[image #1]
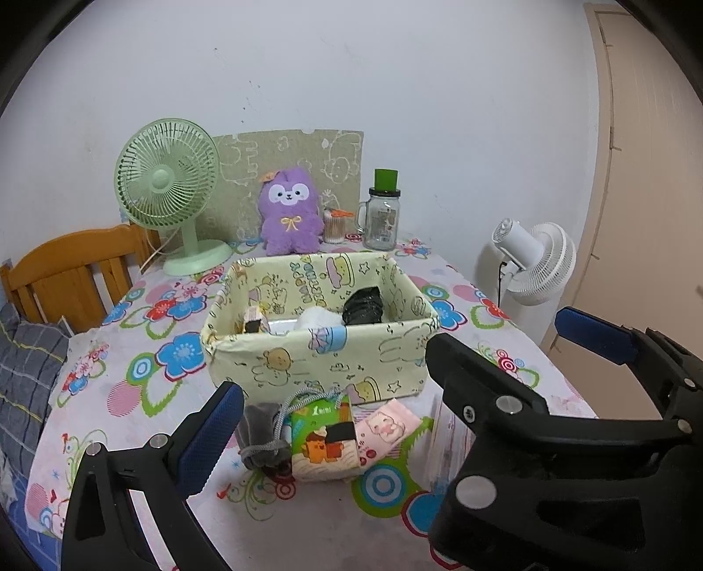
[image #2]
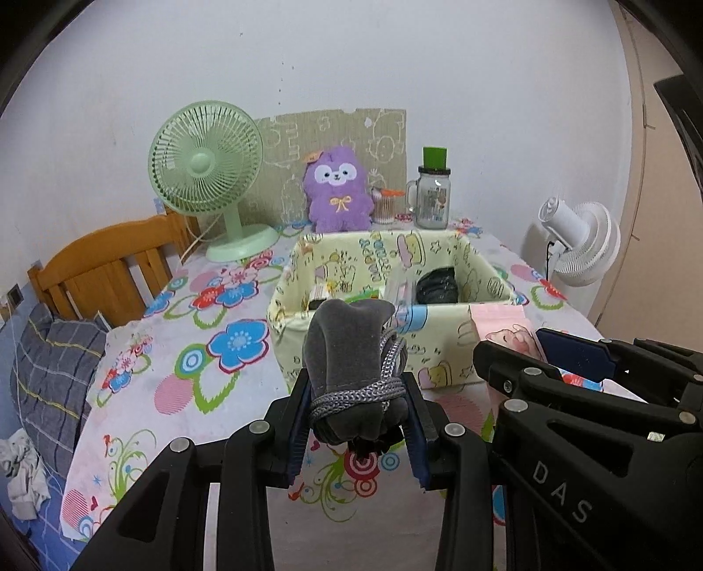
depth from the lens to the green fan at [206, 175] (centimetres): 37
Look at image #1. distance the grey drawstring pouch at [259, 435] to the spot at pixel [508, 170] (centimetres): 98
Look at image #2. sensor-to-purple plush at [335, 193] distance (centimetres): 53
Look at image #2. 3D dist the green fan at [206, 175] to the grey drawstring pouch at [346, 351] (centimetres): 44
